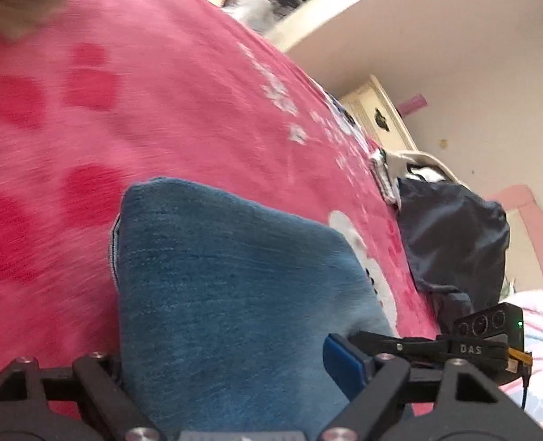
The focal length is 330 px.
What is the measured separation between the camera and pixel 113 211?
17.6 centimetres

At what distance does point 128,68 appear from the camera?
0.239 metres

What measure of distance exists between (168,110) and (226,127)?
6.9 centimetres

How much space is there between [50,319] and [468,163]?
1.833m

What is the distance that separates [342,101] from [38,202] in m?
1.678

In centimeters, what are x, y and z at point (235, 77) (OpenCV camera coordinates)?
(-3.9, -17.1, 37.5)

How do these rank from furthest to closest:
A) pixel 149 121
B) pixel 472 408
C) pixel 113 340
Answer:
pixel 149 121, pixel 113 340, pixel 472 408

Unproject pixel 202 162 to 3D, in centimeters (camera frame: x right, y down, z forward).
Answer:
(-5.4, -4.6, 26.1)

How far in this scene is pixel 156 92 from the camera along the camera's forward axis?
0.834 ft

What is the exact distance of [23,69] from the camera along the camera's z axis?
0.157m

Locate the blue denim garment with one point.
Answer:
(239,313)

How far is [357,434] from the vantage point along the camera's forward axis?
0.190 ft

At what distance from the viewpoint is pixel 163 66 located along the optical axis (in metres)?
0.276

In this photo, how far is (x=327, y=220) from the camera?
39.9cm

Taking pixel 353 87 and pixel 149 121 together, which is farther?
pixel 353 87

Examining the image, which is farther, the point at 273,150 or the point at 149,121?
the point at 273,150

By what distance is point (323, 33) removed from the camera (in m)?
1.415

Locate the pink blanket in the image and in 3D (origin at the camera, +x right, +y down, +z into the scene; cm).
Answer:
(15, 223), at (-11.9, -0.3, 12.5)

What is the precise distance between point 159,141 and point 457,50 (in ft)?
5.993
